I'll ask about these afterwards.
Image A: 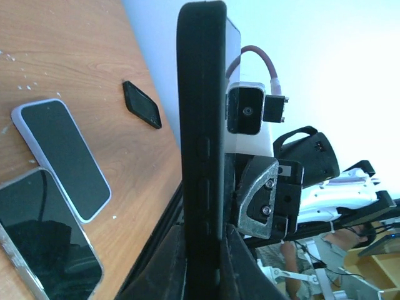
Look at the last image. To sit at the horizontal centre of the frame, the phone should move right.
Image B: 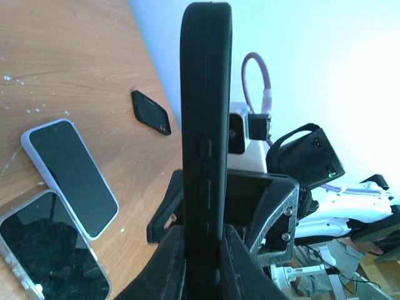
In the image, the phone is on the left.
